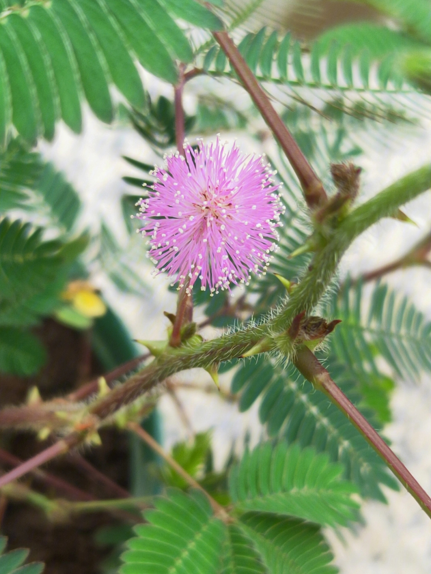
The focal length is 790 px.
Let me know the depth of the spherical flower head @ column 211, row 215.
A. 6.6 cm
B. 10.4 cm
B.
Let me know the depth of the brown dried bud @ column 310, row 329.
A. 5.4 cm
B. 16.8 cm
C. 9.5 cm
C.
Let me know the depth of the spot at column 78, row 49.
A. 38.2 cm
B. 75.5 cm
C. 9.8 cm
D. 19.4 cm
C.
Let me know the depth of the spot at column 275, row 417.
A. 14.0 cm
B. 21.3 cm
A.
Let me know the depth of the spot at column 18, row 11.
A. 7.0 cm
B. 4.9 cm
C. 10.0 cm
C.
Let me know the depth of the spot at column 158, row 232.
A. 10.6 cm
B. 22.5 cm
A.
